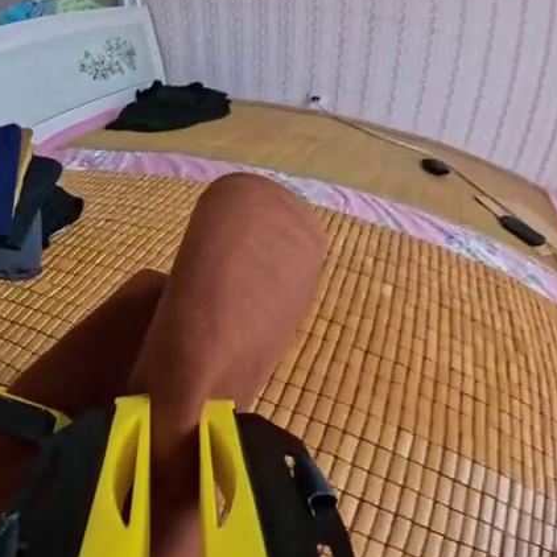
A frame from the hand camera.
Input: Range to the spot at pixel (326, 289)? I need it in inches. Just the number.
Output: 28.5
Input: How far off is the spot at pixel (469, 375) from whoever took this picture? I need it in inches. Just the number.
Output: 23.9
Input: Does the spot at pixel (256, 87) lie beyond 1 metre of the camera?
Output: Yes.
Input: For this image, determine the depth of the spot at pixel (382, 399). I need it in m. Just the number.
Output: 0.536
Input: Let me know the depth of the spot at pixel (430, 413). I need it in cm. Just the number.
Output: 53.1
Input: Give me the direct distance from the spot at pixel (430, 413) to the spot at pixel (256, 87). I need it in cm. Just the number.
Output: 193.1
